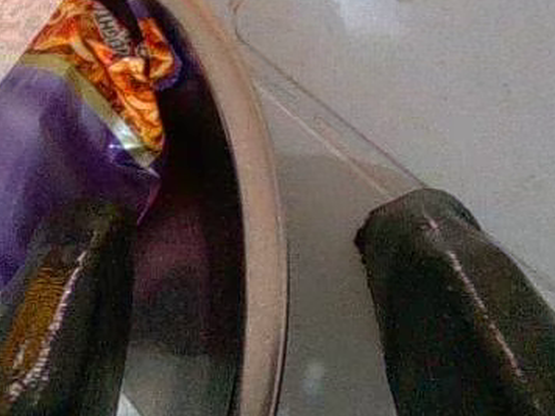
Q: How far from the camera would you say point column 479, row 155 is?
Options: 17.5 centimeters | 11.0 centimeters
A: 11.0 centimeters
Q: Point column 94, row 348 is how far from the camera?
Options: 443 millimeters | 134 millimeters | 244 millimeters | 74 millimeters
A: 74 millimeters
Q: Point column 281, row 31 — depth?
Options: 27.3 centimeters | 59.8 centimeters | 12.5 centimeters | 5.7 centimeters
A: 12.5 centimeters
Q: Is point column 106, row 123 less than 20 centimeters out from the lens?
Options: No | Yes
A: Yes
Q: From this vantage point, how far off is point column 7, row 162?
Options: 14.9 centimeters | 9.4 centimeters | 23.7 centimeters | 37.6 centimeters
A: 9.4 centimeters
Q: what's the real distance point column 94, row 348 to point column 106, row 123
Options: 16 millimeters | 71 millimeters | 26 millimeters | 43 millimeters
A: 43 millimeters
